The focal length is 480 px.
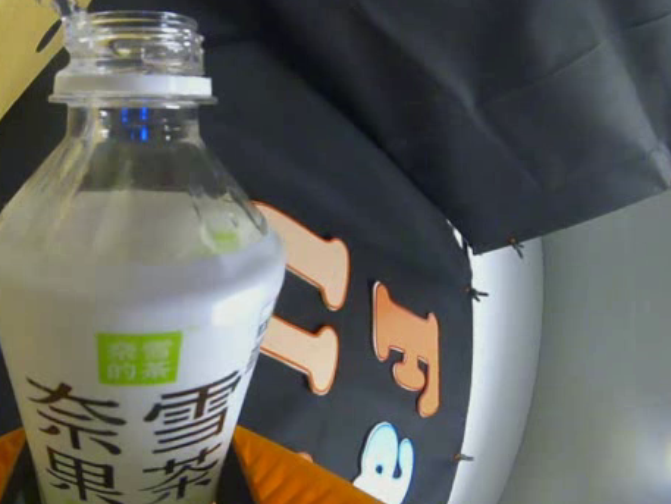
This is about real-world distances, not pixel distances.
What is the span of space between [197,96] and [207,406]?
0.062 m

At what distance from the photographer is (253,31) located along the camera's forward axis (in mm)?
833

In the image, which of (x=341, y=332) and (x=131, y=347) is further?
(x=341, y=332)

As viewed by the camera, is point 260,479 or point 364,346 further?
point 364,346

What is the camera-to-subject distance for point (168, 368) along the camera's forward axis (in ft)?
0.219

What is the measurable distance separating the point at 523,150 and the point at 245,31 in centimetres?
96.9

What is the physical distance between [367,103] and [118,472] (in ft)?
3.500

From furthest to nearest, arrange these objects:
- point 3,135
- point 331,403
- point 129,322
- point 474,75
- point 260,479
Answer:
point 474,75, point 331,403, point 3,135, point 260,479, point 129,322

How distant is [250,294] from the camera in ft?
0.238

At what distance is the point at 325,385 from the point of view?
843 mm

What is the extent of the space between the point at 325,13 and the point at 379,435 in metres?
1.022

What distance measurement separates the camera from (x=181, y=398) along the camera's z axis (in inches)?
2.84

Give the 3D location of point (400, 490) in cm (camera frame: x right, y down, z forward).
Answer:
(23.1, 65.4, 105.3)

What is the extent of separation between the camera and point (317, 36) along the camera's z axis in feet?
2.978

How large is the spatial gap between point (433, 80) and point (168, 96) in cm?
116.4

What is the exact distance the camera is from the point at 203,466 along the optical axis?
92 mm

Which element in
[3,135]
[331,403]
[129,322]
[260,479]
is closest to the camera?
[129,322]

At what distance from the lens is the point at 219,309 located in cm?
6.8

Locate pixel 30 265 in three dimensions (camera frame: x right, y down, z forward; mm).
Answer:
(-43, 3, 57)

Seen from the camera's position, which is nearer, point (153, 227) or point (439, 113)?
point (153, 227)

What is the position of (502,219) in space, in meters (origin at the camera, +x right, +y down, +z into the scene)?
(0.613, -0.111, 1.608)

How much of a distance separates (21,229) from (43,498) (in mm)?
87

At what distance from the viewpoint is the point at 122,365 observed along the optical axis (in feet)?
0.205
